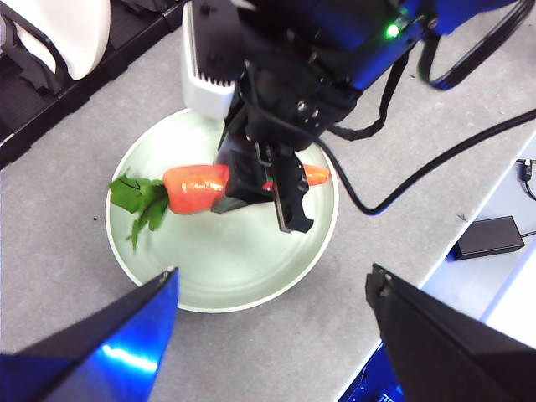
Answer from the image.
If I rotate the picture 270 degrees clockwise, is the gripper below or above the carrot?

Above

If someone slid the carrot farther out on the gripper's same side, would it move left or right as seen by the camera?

Left

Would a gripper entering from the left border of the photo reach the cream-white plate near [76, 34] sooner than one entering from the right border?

Yes

